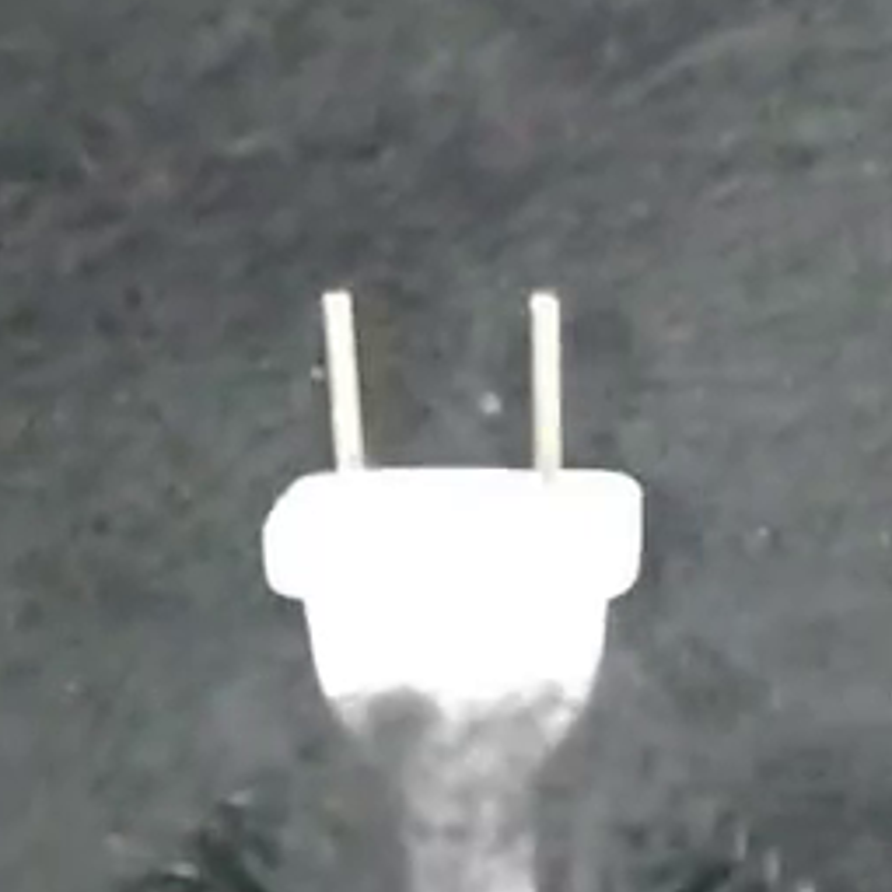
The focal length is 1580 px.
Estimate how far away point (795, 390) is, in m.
0.116
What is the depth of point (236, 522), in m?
0.116
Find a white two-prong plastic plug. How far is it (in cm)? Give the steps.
Pixel: (456, 585)
Edges: (275, 590), (597, 670)
Size in pixels = √((597 − 275)² + (670 − 590)²) = 332 px
Real size ≈ 2.5 cm
Distance from the camera = focal length × real size / size in pixels = 1580 × 2.5 / 332 = 11.9 cm
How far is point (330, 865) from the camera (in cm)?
10.8
